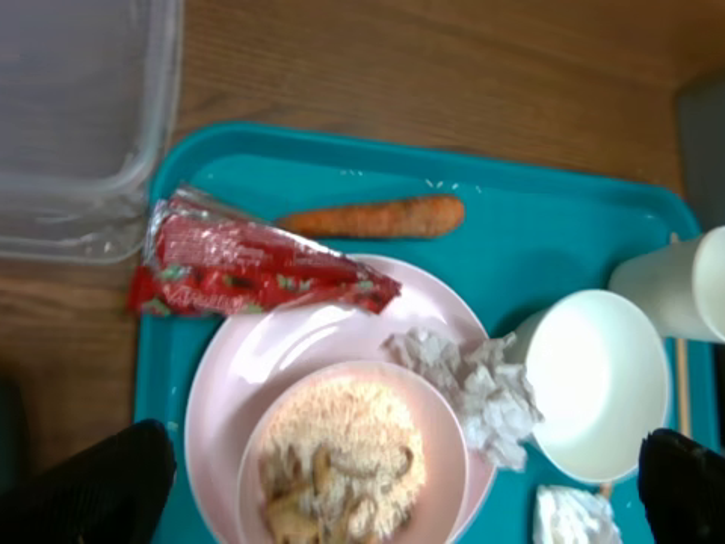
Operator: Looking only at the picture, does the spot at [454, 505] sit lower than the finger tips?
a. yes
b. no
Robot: a
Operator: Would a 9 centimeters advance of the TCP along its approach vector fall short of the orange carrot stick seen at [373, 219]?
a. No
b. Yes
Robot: b
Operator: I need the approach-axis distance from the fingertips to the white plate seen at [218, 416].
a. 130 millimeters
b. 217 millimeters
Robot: a
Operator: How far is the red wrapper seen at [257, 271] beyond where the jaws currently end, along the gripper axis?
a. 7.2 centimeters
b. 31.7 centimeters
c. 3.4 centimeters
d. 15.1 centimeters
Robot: d
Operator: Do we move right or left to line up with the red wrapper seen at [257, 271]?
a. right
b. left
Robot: b
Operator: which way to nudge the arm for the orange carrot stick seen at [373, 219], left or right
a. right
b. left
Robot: b
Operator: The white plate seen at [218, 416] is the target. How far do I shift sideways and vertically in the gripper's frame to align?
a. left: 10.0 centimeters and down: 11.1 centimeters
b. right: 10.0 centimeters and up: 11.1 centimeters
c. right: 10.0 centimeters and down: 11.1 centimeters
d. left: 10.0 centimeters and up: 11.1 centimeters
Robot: a
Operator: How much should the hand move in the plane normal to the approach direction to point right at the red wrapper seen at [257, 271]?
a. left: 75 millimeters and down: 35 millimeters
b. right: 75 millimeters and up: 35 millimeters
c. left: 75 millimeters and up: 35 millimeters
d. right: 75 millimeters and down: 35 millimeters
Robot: a
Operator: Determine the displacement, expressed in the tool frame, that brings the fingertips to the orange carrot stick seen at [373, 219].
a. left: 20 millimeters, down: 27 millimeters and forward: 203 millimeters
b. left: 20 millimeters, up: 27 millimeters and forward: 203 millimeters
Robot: a
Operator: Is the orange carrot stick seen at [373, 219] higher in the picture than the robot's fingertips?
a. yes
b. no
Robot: a
